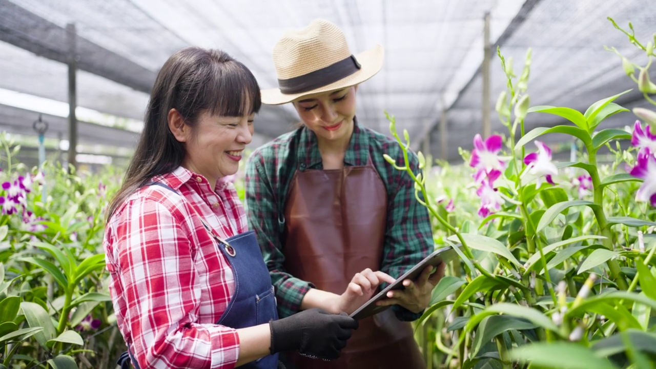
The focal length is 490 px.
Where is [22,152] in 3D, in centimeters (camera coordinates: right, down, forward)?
(-492, -52, 796)

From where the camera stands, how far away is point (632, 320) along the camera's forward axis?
19.2 inches

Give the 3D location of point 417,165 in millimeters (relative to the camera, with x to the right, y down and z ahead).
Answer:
(213, -44, 1174)

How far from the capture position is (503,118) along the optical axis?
72cm

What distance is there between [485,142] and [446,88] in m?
5.15

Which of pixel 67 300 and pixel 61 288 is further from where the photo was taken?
pixel 61 288

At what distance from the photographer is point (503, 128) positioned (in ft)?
30.0

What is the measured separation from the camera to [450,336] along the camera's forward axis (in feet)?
5.44

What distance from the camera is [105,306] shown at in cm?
139

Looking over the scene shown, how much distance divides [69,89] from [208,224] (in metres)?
2.32

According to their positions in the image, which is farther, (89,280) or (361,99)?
(361,99)

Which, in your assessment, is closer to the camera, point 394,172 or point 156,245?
point 156,245

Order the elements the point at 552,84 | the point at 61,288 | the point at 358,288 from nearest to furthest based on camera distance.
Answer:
the point at 358,288 → the point at 61,288 → the point at 552,84

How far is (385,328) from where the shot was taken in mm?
1147

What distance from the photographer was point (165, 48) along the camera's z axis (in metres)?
3.50

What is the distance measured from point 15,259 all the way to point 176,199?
2.62 feet

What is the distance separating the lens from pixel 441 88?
5.88 m

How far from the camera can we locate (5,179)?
2.49 m

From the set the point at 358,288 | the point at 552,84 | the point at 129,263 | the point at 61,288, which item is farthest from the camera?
the point at 552,84

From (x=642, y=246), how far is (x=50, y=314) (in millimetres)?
1308

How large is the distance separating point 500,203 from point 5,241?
1.37m

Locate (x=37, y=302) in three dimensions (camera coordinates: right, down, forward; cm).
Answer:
(-74, 30, 125)

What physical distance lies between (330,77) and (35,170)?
4.55 ft
